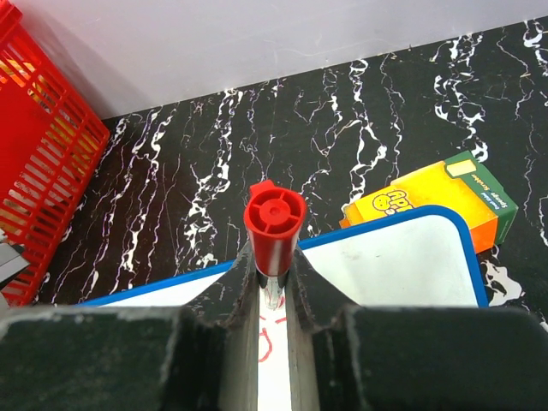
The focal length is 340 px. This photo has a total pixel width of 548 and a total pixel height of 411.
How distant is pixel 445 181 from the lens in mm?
294

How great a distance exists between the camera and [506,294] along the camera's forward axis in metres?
0.29

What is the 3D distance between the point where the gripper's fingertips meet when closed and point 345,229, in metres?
0.07

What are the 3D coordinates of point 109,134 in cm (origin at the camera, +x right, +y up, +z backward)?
(-31.6, 14.0, -62.6)

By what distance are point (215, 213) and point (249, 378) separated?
0.39 meters

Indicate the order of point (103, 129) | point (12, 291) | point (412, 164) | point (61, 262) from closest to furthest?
point (412, 164), point (12, 291), point (61, 262), point (103, 129)

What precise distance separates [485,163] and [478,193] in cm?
10.7

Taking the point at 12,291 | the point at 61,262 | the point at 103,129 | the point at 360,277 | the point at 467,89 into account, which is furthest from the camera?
the point at 103,129

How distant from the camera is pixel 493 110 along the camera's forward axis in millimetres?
390

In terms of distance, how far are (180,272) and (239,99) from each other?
0.990ft

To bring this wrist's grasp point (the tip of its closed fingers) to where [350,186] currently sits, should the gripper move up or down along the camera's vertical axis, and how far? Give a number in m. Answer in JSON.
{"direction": "up", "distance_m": 0.047}

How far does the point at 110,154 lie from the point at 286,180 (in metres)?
0.36

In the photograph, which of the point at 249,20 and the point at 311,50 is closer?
the point at 249,20

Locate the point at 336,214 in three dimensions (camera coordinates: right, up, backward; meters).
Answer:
(0.069, -0.006, -0.392)

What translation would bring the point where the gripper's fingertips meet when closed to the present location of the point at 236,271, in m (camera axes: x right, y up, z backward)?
(-0.011, 0.000, 0.042)

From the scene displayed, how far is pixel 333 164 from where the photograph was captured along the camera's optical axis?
0.43 metres

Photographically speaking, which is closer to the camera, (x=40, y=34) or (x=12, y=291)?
(x=12, y=291)

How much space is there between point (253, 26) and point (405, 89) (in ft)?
0.76

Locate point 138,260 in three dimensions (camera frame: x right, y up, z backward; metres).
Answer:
(-0.193, -0.071, -0.462)

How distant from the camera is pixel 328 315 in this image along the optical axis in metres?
0.07

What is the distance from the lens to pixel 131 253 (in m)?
0.47

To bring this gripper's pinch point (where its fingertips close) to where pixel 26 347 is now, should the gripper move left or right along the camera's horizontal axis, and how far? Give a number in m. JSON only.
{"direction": "left", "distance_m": 0.022}

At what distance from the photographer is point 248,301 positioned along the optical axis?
8.5cm

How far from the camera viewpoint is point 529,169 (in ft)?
1.12

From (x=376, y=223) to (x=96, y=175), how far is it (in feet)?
1.81

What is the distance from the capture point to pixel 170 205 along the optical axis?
0.49 m
